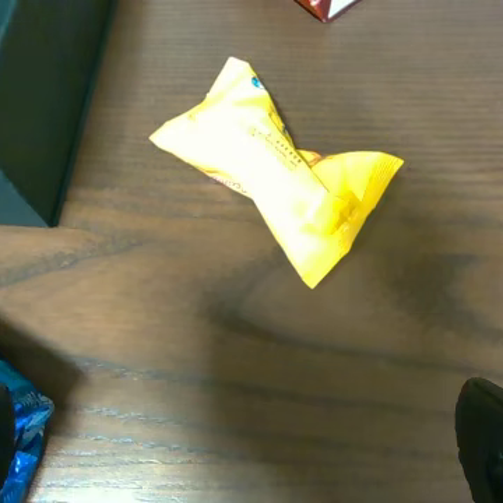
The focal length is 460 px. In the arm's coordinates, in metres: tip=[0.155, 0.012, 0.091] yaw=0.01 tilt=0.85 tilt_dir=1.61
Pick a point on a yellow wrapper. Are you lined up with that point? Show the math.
Yellow wrapper: pixel (313, 193)
Where the gripper would land if lowered straight down: (234, 434)
Error right in the image ≈ 0.033 m
Error up in the image ≈ 0.090 m
Image right, in the arm's axes = (cos(yaw), sin(yaw)) = (cos(0.01), sin(0.01)) = (1.000, 0.010)
Image up, in the arm's axes = (-sin(yaw), cos(yaw)) = (-0.010, 1.000)
Move = error right × image right + error up × image up = 0.033 × (1.000, 0.010) + 0.090 × (-0.010, 1.000) = (0.032, 0.090) m
New position = tip + move = (0.155, 0.012) + (0.032, 0.090) = (0.187, 0.102) m
Length of the move = √(0.032² + 0.090²) = 0.096 m
Lined up (within 0.02 m)? 0.096 ≥ 0.02, so no
